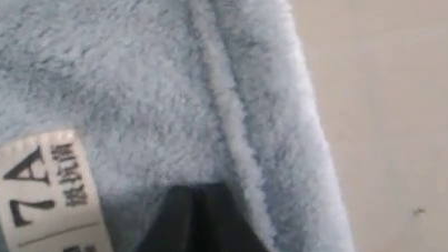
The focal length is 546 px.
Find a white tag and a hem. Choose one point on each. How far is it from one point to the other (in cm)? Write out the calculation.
White tag: pixel (55, 229), depth: about 11.3 cm
Hem: pixel (229, 103), depth: about 11.1 cm
Gap in the image plane: about 4.4 cm
Depth gap = 11.3 - 11.1 = 0.2 cm
Distance = sqrt(gap in the image plane^2 + depth gap^2) = sqrt(4.4^2 + 0.2^2) = 4.4 cm
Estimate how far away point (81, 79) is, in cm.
11.1
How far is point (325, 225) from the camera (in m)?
0.111
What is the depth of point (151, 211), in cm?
11.3
